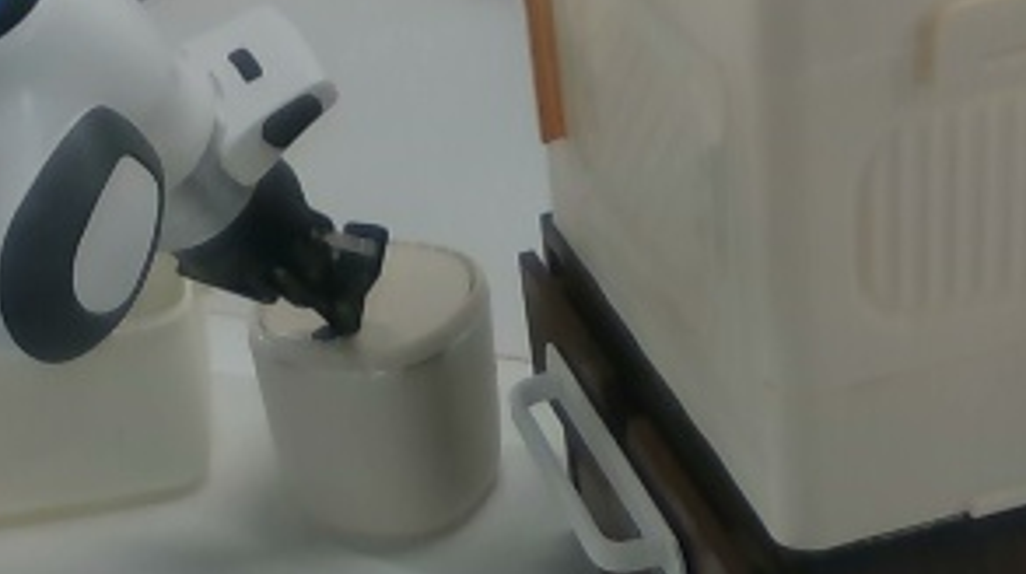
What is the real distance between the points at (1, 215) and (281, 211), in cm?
20.1
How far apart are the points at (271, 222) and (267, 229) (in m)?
0.004
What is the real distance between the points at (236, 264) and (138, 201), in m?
0.139
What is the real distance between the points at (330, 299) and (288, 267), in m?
0.053
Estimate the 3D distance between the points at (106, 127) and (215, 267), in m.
0.159
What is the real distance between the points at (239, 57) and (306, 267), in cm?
13.6
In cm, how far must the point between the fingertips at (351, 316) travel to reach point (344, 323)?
1.8
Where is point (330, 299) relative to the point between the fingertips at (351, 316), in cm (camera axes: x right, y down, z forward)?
-1.0, -0.6, -5.2
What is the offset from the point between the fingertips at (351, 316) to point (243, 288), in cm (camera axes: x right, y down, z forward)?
-5.8, -1.2, -4.4
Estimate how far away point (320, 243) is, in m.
1.093
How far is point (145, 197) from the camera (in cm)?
93.2
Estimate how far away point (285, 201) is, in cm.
106.1
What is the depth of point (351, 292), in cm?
113.1
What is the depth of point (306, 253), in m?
1.093
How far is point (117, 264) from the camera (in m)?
0.924
